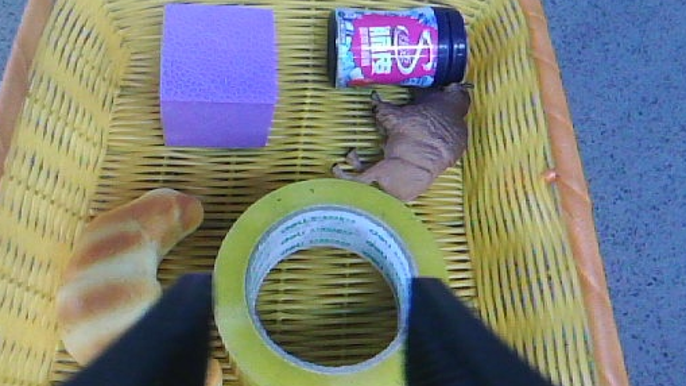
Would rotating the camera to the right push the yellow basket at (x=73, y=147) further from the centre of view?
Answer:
yes
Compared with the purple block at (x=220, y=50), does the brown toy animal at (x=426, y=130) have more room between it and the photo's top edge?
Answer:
yes
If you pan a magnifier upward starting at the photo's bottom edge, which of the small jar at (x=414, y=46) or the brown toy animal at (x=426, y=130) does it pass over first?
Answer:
the brown toy animal
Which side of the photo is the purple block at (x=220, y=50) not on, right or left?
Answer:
right
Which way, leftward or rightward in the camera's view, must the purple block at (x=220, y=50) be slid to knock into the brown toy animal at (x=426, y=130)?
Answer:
rightward
